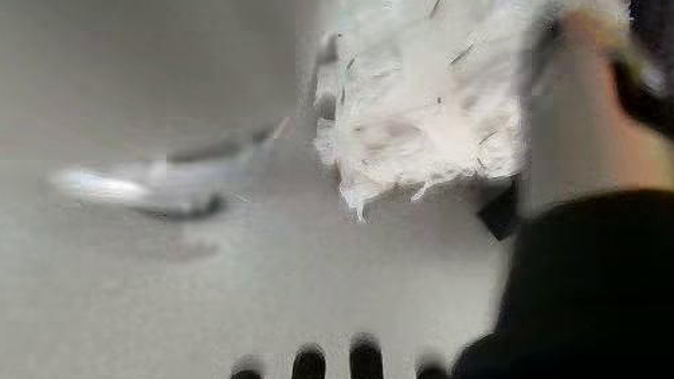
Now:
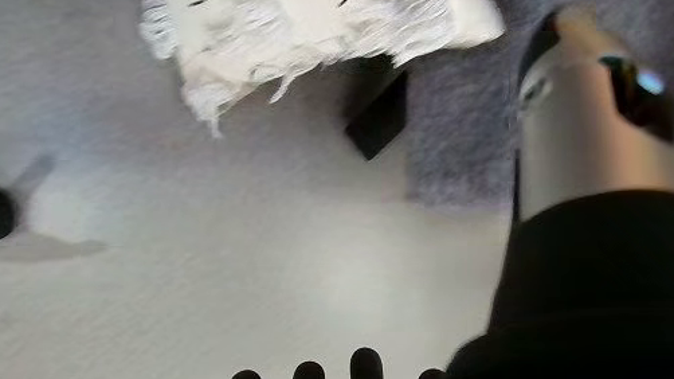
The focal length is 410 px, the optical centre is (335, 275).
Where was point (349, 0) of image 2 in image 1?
[489, 138]
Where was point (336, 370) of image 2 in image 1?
out of view
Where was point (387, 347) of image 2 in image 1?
out of view
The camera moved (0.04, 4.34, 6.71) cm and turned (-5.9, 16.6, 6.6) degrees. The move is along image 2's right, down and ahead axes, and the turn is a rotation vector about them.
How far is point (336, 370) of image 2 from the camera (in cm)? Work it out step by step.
In image 1: out of view, so can't triangulate
Depth by eye ≈ 67.1 cm
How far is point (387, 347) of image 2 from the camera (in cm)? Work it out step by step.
In image 1: out of view, so can't triangulate
Depth by eye ≈ 73.3 cm
